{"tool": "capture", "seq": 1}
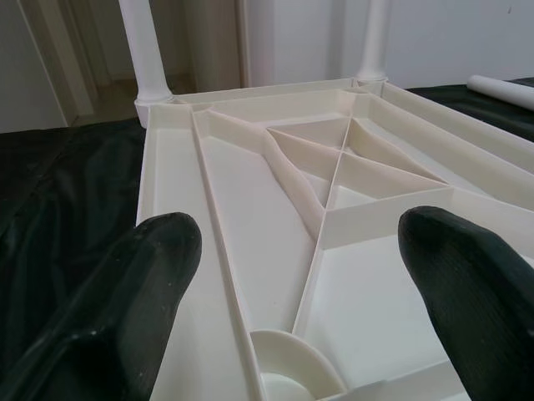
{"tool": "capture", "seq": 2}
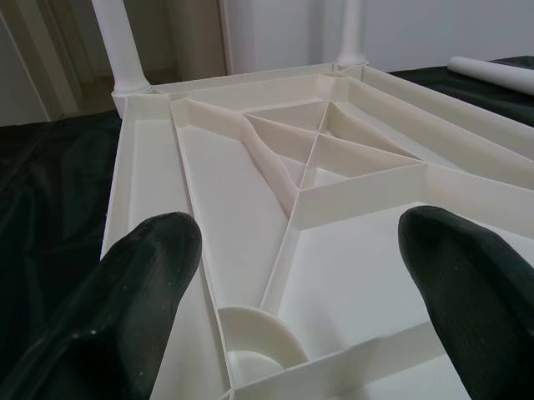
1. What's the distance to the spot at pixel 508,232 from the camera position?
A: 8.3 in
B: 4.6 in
A
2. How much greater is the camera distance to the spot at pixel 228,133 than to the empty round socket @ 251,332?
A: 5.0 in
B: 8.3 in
B
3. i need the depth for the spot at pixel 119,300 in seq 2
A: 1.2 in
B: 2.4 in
B
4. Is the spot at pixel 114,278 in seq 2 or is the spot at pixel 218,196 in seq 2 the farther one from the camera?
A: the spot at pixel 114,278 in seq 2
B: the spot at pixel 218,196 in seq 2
B
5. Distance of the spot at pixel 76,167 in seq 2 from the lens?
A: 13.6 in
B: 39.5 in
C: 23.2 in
A
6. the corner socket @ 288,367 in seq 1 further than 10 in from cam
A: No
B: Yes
A
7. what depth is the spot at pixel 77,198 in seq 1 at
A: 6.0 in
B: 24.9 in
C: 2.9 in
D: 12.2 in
D
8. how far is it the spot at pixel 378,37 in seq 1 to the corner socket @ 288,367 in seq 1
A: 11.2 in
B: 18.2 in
B
